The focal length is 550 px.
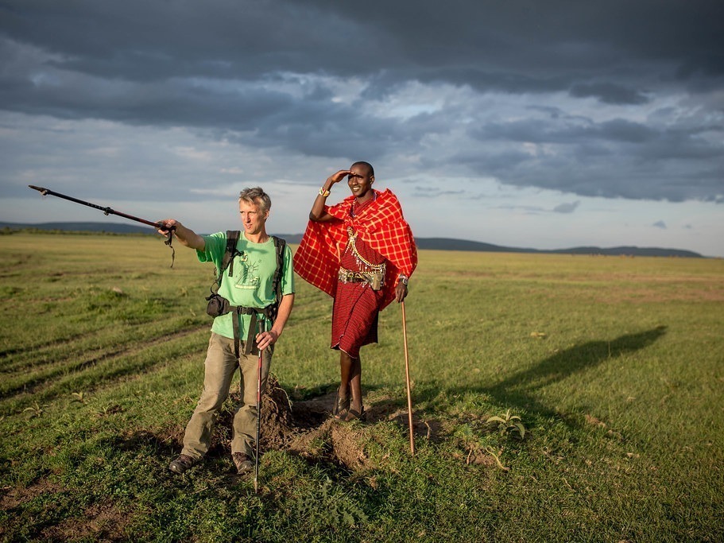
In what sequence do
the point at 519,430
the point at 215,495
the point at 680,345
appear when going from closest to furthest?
1. the point at 215,495
2. the point at 519,430
3. the point at 680,345

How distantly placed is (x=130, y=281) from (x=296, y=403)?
19.1 meters

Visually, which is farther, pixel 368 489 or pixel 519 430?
pixel 519 430

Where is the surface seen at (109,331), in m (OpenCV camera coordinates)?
(-5.86, 1.40, 12.80)

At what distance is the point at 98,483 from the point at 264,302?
2.16m

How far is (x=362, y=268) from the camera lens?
674 cm

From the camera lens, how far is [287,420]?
6339mm

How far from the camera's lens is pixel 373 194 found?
6.72 m

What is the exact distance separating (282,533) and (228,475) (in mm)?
1148

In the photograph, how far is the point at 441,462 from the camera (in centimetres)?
578

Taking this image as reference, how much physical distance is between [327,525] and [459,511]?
1.24 meters

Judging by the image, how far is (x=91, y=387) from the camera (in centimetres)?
862

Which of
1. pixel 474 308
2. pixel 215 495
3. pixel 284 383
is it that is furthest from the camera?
pixel 474 308

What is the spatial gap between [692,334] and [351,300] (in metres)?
13.7

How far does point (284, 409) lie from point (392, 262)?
85.8 inches

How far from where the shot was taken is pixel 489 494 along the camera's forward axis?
5.37 meters

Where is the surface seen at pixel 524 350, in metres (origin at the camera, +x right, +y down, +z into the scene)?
(3.74, 1.81, 12.78)

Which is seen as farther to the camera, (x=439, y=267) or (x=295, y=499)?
(x=439, y=267)

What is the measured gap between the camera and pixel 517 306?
21.2m

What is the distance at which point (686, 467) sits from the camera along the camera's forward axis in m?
6.48

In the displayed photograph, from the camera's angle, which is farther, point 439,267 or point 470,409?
point 439,267

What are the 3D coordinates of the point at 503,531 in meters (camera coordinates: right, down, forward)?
(1.21, 2.22, 4.76)

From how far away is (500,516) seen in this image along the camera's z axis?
5.01m
